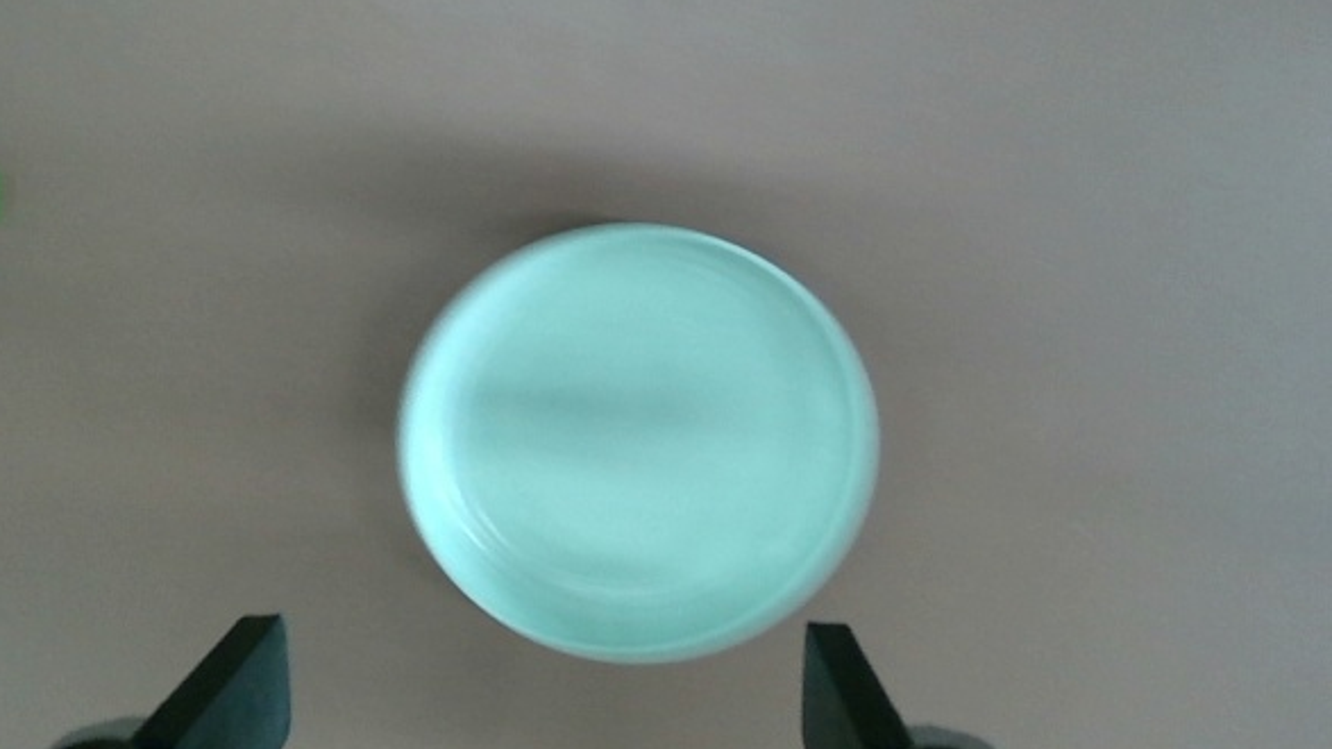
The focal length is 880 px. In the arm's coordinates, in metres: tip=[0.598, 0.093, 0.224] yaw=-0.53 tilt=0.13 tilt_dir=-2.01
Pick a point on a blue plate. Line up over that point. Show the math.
Blue plate: pixel (638, 421)
Spot straight below the gripper: (574, 334)
Gap right in the picture ≈ 0.027 m
Gap up in the picture ≈ -0.041 m
Picture right, in the arm's axes = (cos(yaw), sin(yaw)) = (cos(-0.53), sin(-0.53)) = (0.863, -0.506)
Picture up, in the arm's axes = (-sin(yaw), cos(yaw)) = (0.506, 0.863)
Move = gap right × picture right + gap up × picture up = 0.027 × (0.863, -0.506) + (-0.041) × (0.506, 0.863) = (0.003, -0.049) m
Goal = tip + move = (0.598, 0.093) + (0.003, -0.049) = (0.601, 0.044) m
Distance to move = √(0.003² + (-0.049)²) = 0.049 m
Already lined up (within 0.02 m)? 0.049 ≥ 0.02, so no
